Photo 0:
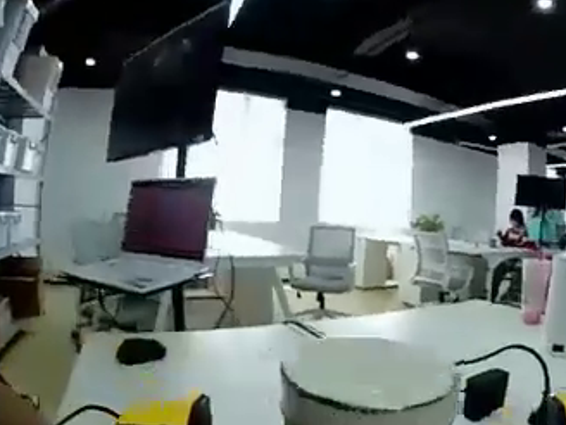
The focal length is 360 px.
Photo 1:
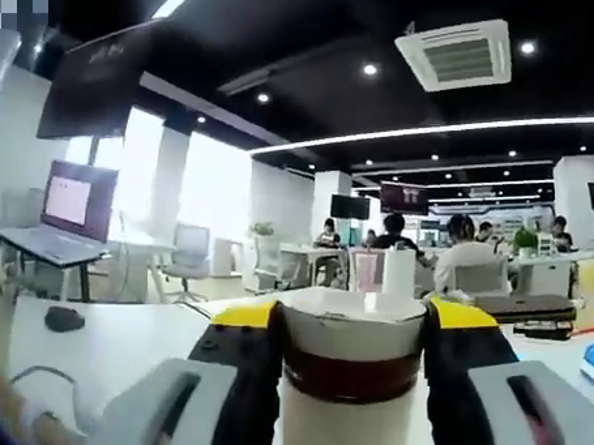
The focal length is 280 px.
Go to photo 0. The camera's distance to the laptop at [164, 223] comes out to 3.3ft.
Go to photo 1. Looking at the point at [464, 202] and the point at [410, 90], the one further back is the point at [464, 202].
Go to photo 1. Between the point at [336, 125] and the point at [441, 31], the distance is 9.2ft.
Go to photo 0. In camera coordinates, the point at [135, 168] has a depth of 14.0ft.
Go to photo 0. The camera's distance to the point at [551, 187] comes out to 10.2ft.
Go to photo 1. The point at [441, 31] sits 5.0ft from the camera.
